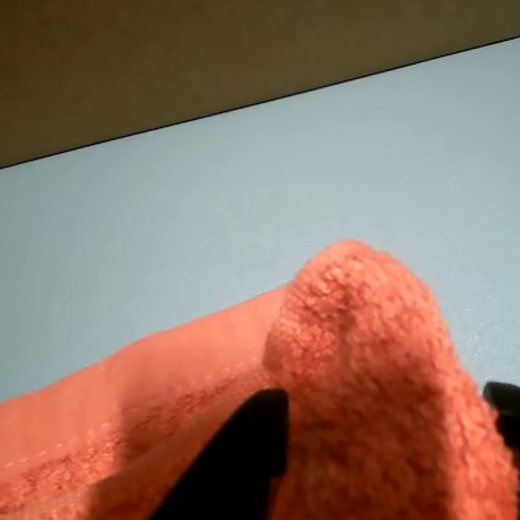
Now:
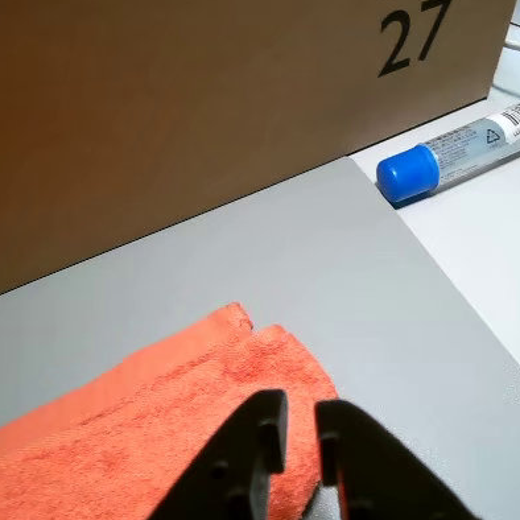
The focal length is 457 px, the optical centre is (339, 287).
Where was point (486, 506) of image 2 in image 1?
out of view
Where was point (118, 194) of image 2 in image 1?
[145, 16]
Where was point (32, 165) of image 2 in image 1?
out of view
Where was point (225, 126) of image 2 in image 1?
out of view
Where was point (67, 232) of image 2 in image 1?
[42, 85]
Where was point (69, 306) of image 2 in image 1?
[37, 228]
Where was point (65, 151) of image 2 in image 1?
out of view
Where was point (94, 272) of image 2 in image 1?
[89, 172]
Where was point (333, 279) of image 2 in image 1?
out of view
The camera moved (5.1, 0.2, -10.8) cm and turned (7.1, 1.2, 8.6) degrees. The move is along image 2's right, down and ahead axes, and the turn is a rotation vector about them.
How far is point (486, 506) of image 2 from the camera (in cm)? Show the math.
Match in image 1: out of view, so can't triangulate
Depth by eye ≈ 18.5 cm
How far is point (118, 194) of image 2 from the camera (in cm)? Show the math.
Match in image 1: (145, 16)
Lens distortion: small
With the camera's turn undone = (145, 16) rotated by (-7.1, -1.2, -8.6) degrees = (113, 116)
Shift in y = 116 - 194 = -78 px
Pixels from centre = 116 - 287 = -171 px
Depth = (focal length · move down - pixels from centre · move ahead) / shift = (457 · 0.2 - (-171) · (-10.8)) / (-78) = (91.4 - 1846.8) / (-78) = -1755.4 / (-78) = 22.5 cm
